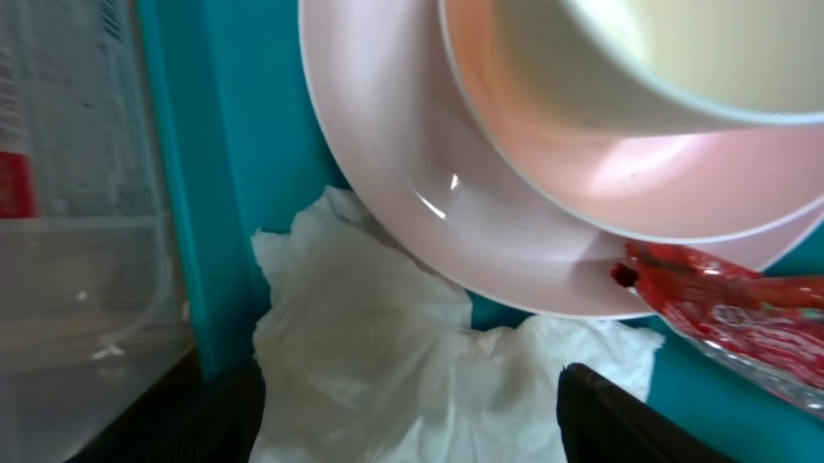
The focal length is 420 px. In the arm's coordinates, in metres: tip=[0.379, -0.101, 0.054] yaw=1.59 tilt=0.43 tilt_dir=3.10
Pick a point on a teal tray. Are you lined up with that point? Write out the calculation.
Teal tray: pixel (250, 165)
Going straight down, the gripper lands at: (407, 347)
Offset right in the picture: about -0.055 m
Offset up in the picture: about 0.056 m
Picture right, in the arm's axes = (cos(yaw), sin(yaw)) = (cos(1.59), sin(1.59)) = (-0.019, 1.000)
Picture up, in the arm's axes = (-sin(yaw), cos(yaw)) = (-1.000, -0.019)
Move = offset right * picture right + offset up * picture up = -0.055 * (-0.019, 1.000) + 0.056 * (-1.000, -0.019) = (-0.055, -0.056) m
Goal = tip + move = (0.379, -0.101) + (-0.055, -0.056) = (0.324, -0.157) m
Length of the move = sqrt((-0.055)^2 + (-0.056)^2) = 0.078 m
Lined up (within 0.02 m)? 0.078 >= 0.02, so no
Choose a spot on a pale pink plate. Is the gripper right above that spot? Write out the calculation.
Pale pink plate: pixel (433, 180)
Going straight down, the gripper lands at: (407, 347)
Offset right in the picture: about 0.009 m
Offset up in the picture: about 0.050 m
Picture right, in the arm's axes = (cos(yaw), sin(yaw)) = (cos(1.59), sin(1.59)) = (-0.019, 1.000)
Picture up, in the arm's axes = (-sin(yaw), cos(yaw)) = (-1.000, -0.019)
Move = offset right * picture right + offset up * picture up = 0.009 * (-0.019, 1.000) + 0.050 * (-1.000, -0.019) = (-0.050, 0.008) m
Goal = tip + move = (0.379, -0.101) + (-0.050, 0.008) = (0.329, -0.093) m
Length of the move = sqrt((-0.050)^2 + 0.008^2) = 0.051 m
Lined up (within 0.02 m)? 0.051 >= 0.02, so no
